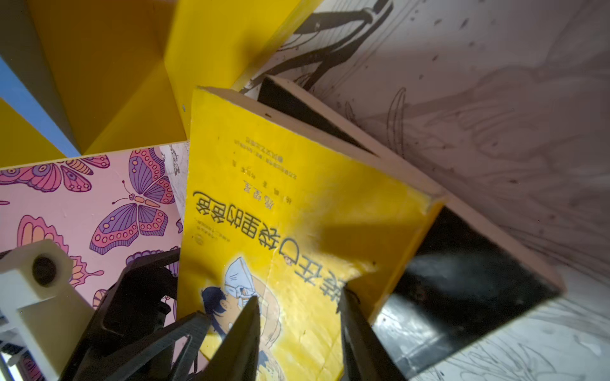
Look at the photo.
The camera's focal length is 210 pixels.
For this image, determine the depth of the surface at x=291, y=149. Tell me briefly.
Maybe 9.7 centimetres.

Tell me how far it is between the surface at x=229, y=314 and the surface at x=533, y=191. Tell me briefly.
The distance is about 18.9 centimetres.

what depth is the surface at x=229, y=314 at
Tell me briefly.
Roughly 16.7 centimetres.

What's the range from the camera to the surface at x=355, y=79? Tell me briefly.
Its depth is about 11.4 centimetres.

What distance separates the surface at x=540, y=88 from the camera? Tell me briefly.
Close to 6.8 centimetres.

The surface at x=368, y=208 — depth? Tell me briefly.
About 8.1 centimetres from the camera.

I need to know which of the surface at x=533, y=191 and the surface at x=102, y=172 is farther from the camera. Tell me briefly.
The surface at x=102, y=172 is further.

